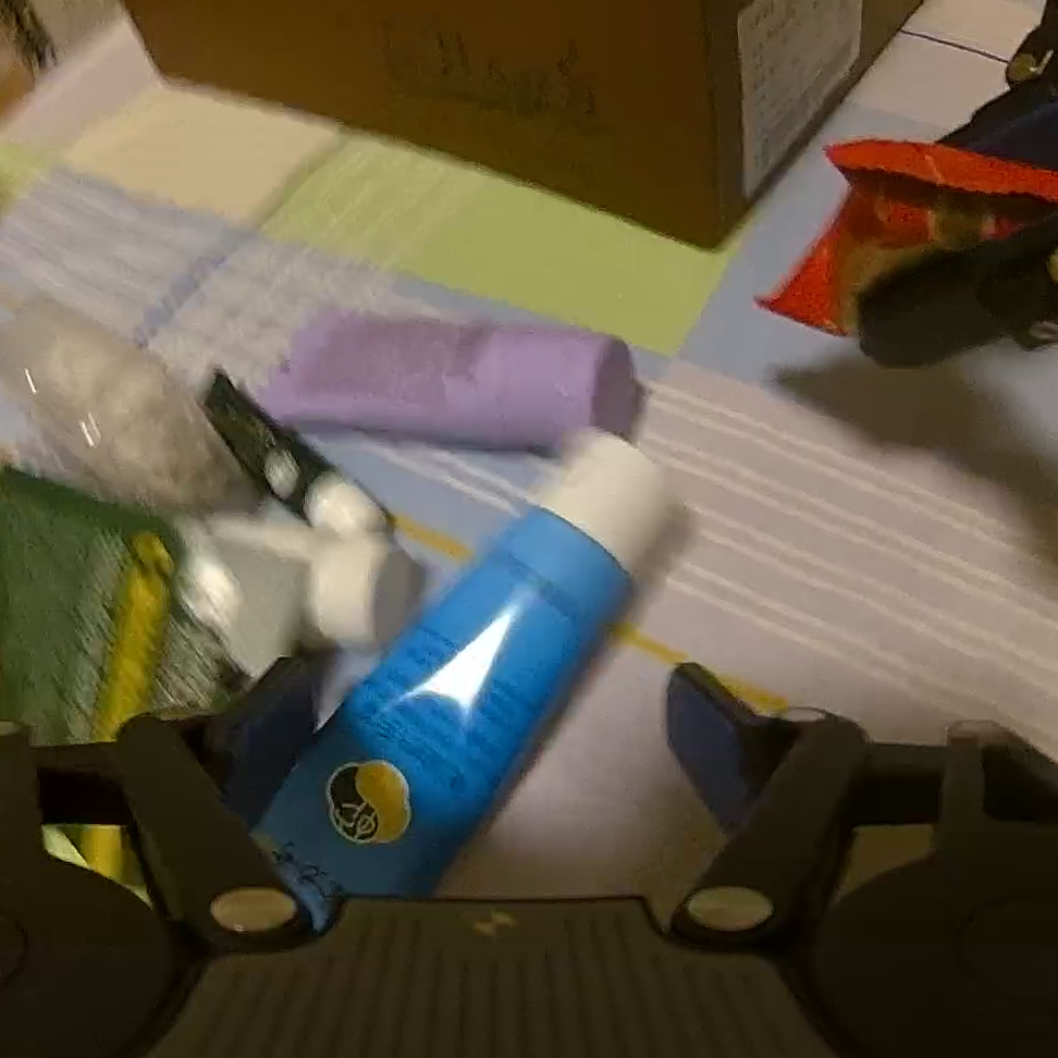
Query: Planning a pinch grasp: is the purple tube located at (x=428, y=378) narrower than the 3 in finger gap? (Y/N)
Result: Y
Query: So how far away from us is the purple tube located at (x=428, y=378) in this picture (inches)?
Result: 7.9
Query: Calculate the distance from the blue tube located at (x=403, y=772) to the red packet located at (x=918, y=201). Give it in inches.
Result: 5.4
